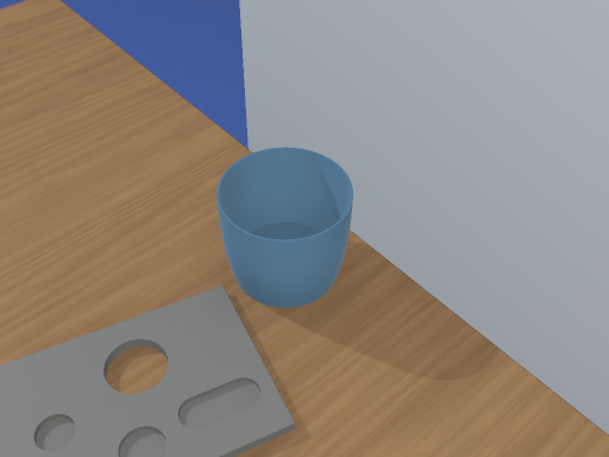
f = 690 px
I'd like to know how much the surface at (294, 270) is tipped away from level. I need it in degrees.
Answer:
88
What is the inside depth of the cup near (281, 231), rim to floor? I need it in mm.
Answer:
74
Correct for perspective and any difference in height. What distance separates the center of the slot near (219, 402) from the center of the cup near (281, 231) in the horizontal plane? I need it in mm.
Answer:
131
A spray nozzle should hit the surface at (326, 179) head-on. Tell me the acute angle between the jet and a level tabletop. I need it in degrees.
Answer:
1
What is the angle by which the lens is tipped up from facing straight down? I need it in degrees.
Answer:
44
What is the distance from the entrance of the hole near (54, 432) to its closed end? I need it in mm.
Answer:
5
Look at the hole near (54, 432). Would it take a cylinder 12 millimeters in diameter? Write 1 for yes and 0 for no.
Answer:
1
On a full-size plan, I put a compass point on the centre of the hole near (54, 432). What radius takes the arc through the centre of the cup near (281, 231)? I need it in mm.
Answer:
204
